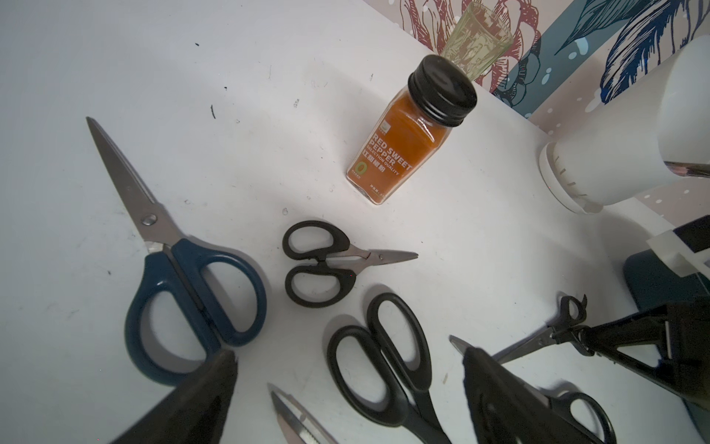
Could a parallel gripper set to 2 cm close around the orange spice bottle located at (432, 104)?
no

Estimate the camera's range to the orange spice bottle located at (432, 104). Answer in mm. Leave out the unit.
148

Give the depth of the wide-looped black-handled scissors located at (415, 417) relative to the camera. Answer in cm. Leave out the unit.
16.2

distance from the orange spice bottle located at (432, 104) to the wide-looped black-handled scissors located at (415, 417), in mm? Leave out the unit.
185

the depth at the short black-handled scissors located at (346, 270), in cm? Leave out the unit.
18.6

